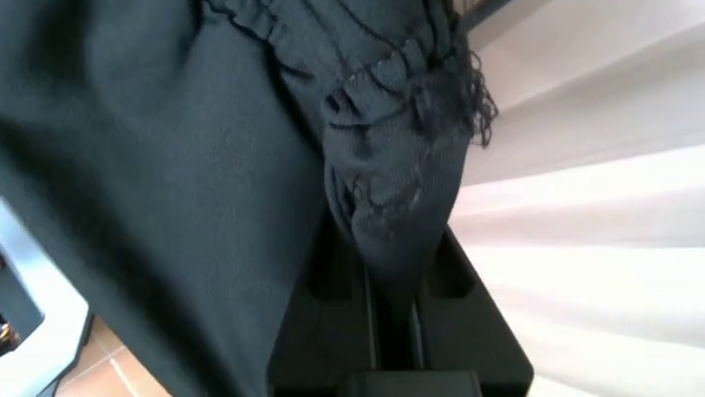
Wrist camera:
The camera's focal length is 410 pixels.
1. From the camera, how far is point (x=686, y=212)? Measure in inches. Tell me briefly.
Depth: 22 inches.
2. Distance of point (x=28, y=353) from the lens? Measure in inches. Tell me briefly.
Somewhere near 28 inches.
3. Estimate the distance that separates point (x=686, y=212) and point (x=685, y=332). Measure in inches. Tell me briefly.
Approximately 9 inches.
